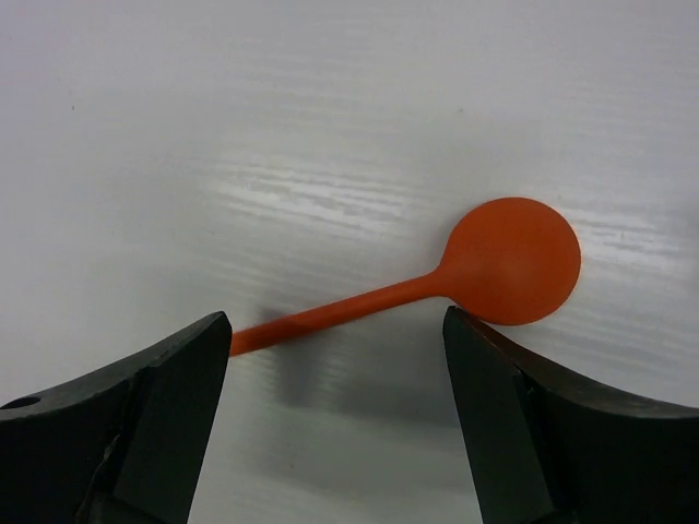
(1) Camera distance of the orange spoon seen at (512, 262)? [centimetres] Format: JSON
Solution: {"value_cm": 13.5}
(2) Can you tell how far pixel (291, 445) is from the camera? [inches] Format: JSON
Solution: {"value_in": 6.6}
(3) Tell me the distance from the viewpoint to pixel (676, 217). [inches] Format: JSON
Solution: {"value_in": 5.2}
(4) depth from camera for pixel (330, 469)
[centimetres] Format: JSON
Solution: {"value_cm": 16.4}
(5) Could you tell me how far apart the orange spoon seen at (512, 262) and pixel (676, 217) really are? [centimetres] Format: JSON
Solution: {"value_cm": 5.3}
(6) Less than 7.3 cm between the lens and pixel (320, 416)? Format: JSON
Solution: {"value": false}
